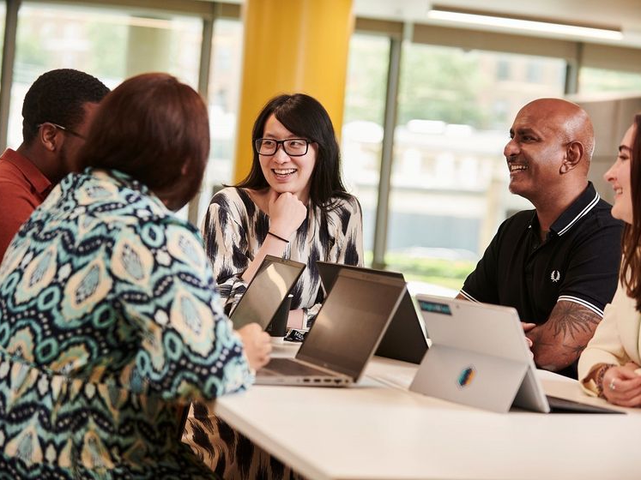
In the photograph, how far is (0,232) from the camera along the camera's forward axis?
2606 millimetres

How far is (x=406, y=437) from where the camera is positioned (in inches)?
64.6

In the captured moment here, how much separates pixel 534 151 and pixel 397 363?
1292 mm

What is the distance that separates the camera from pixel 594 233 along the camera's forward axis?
3.17 metres

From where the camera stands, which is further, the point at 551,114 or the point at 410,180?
the point at 410,180

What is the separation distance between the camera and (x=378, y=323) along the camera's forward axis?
6.89ft

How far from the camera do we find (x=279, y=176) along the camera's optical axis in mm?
3402

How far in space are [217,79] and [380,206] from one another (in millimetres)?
2104

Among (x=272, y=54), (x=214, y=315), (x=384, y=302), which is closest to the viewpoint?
(x=214, y=315)

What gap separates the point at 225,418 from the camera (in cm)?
173

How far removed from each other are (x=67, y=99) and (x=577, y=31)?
292 inches

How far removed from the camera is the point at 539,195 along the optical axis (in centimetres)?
338

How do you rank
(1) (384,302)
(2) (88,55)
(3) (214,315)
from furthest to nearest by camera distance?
(2) (88,55) > (1) (384,302) > (3) (214,315)

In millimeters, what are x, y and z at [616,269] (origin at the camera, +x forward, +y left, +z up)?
(3115, -1015, -102)

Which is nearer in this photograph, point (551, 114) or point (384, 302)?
point (384, 302)

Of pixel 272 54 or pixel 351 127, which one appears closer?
pixel 272 54

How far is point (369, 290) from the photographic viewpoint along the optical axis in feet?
7.26

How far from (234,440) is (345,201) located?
1189 millimetres

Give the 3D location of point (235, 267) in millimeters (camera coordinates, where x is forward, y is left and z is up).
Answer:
(3218, 301, -99)

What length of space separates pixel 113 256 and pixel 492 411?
34.2 inches

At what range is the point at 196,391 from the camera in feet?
5.59

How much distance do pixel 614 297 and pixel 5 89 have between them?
24.7 feet

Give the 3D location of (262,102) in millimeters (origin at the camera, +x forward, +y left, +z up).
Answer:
(6773, 435, 1028)
